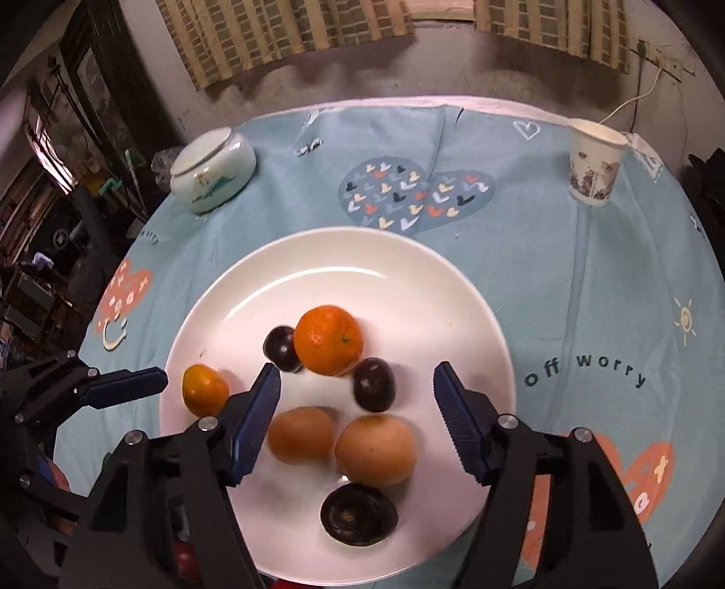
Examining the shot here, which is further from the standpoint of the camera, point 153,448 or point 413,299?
point 413,299

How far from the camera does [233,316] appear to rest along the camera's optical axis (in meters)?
0.22

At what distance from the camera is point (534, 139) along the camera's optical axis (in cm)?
27.3

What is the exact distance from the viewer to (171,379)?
0.19 meters

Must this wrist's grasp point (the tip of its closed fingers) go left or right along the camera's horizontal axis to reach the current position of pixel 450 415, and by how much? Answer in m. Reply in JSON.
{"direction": "right", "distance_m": 0.033}

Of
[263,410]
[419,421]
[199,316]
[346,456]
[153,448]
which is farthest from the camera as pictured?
[199,316]

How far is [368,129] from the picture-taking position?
35.5 centimetres

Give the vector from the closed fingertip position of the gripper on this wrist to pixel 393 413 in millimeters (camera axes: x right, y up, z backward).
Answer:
(21, -37, -34)

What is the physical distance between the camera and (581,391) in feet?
0.45

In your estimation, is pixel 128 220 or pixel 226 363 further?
pixel 128 220

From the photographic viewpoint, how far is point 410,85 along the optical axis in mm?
716

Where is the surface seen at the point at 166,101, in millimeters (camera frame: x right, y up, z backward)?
(-999, 1011, -908)

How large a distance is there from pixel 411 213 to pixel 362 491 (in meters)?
0.23

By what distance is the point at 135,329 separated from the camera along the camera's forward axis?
26.0cm

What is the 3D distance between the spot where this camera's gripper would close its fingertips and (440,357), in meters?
0.07

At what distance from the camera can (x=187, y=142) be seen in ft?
3.75

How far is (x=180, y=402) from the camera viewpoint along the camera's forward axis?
0.18 meters

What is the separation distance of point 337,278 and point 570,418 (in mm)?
202

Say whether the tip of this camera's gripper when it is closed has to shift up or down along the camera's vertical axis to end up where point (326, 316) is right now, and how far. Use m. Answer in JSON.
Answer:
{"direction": "up", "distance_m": 0.025}

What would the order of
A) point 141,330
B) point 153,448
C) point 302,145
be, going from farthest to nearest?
point 302,145 > point 141,330 > point 153,448

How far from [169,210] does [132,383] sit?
15.07 inches

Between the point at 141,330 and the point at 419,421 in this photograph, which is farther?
the point at 141,330

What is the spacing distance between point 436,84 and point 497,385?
0.93m

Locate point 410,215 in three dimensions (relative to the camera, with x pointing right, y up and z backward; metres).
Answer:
(0.049, 0.077, -0.254)

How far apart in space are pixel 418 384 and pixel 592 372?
13.1cm

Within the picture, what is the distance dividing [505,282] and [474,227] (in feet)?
0.20

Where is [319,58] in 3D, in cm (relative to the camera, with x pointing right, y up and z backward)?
(-13.4, 81.7, -69.0)
